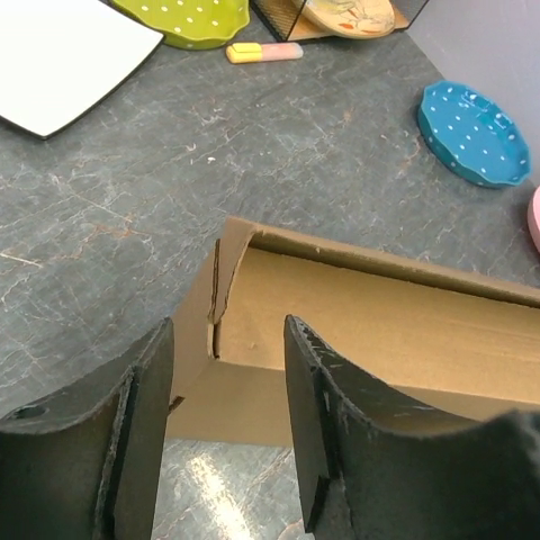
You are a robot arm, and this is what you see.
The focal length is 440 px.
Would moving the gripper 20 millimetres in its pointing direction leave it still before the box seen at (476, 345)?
Yes.
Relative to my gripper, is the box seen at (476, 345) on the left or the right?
Right.
